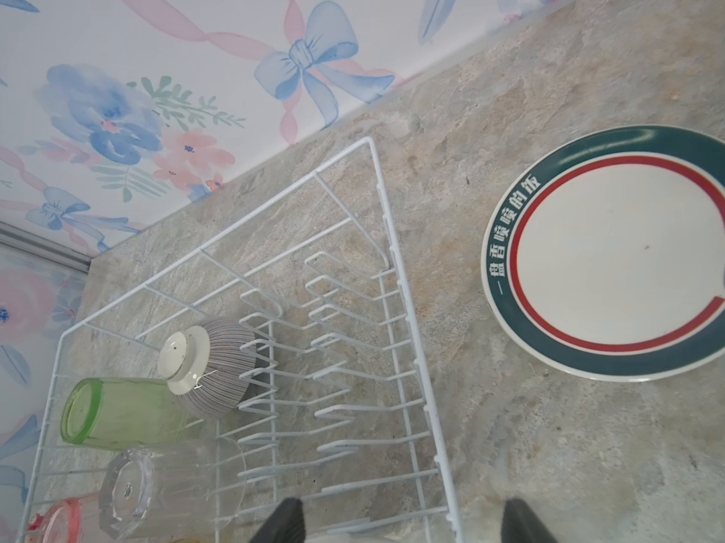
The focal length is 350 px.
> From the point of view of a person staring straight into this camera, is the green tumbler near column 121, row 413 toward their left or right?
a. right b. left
a.
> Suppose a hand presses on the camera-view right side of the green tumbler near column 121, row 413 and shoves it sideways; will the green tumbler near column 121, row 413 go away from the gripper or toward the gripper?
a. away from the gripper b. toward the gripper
a.
